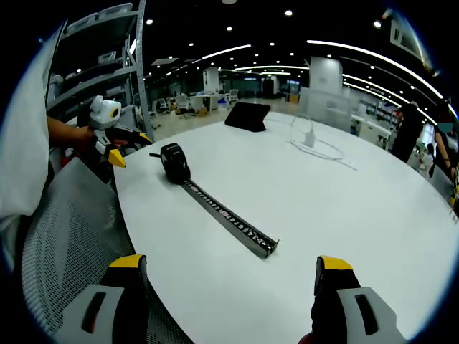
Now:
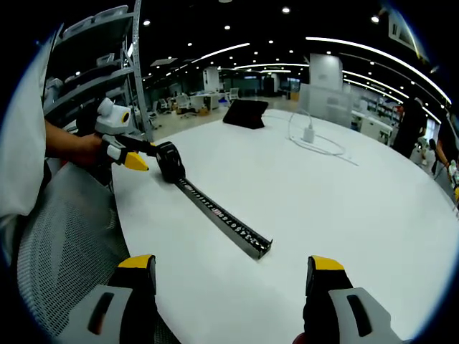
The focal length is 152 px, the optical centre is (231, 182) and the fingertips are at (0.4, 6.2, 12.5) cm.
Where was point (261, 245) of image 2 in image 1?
[268, 245]
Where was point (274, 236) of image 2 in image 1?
[279, 236]
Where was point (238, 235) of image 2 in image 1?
[246, 236]
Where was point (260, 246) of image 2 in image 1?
[267, 246]
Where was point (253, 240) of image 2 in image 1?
[260, 240]
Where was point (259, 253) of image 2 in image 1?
[267, 252]
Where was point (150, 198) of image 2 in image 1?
[155, 198]
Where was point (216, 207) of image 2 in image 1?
[223, 209]
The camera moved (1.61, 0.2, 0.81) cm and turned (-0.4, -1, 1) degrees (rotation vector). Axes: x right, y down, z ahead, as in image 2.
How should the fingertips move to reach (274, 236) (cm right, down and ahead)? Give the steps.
Same point in image 1: (279, 236)
Lens distortion: small
Without the rotation = (279, 236) rotated by (0.4, 1, -1) degrees = (283, 234)
Disparity in x = 283 − 274 = 9 px, too small to triangulate
Depth ≈ 20.5 cm
Right of the camera ≈ 6.2 cm
Down from the camera ≈ 7.7 cm
From the fingertips = (right, down, depth) − fingertips = (6.2, 7.7, 20.5) − (0.4, 6.2, 12.5) = (5.8, 1.5, 8.0) cm
If I closed now, would that point be between the fingertips? no
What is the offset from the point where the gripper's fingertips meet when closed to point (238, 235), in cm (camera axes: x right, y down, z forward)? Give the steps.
Same point in image 1: (246, 236)
Lens distortion: small
Without the rotation = (246, 236) rotated by (0.4, 1, -1) degrees = (250, 235)
Disparity in x = 250 − 238 = 12 px
Pixels from centre = 250 − 231 = 19 px
Depth = (focal length × move right − pixels from centre × move ahead) ÷ disparity = (152 × 1.61 − 19 × 0.81) ÷ 12 = (244.72 − 15.39) ÷ 12 = 229.33 ÷ 12 = 19.1 cm
Right of the camera ≈ 0.9 cm
Down from the camera ≈ 6.9 cm
From the fingertips = (right, down, depth) − fingertips = (0.9, 6.9, 19.1) − (0.4, 6.2, 12.5) = (0.5, 0.7, 6.6) cm
If I closed now, would that point be between the fingertips? no
